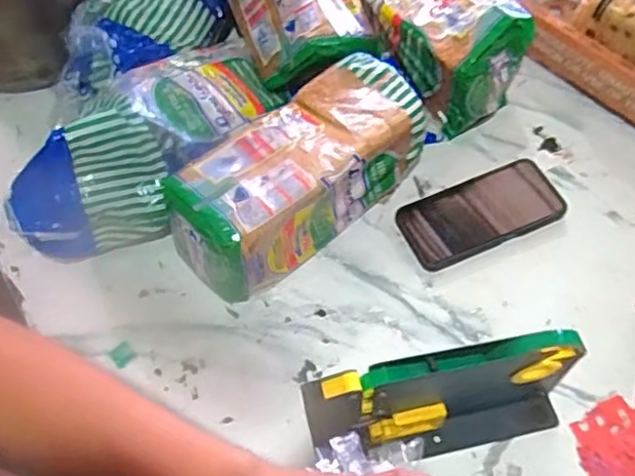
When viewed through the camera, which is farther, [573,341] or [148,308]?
[148,308]

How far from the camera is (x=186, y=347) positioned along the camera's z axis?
62.1 cm

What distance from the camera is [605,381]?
1.949 ft

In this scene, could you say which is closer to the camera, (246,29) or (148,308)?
(148,308)

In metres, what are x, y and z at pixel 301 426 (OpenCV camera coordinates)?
(-0.015, 0.171, 0.579)

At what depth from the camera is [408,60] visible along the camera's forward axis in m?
0.68

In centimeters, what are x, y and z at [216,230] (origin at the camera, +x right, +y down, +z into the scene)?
(-8.8, -0.7, 55.6)

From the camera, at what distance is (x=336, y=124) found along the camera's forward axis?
636 millimetres

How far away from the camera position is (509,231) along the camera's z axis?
67.4 centimetres

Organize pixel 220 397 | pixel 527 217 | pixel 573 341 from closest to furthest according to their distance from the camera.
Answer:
pixel 573 341, pixel 220 397, pixel 527 217

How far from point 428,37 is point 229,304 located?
0.36m

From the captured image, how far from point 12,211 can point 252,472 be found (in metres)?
0.38

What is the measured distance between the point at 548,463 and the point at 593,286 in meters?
0.18

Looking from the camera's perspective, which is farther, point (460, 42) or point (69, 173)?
point (460, 42)

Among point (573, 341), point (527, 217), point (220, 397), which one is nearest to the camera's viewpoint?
point (573, 341)

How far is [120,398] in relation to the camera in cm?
36.8

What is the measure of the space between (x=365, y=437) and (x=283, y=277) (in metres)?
0.20

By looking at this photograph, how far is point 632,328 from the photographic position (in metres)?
0.62

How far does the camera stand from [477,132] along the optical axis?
29.29 inches

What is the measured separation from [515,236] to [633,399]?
0.19 meters

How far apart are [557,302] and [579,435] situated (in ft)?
0.42

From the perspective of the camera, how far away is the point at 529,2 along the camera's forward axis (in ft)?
2.78

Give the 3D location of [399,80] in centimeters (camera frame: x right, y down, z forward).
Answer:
(8.4, -16.1, 65.5)
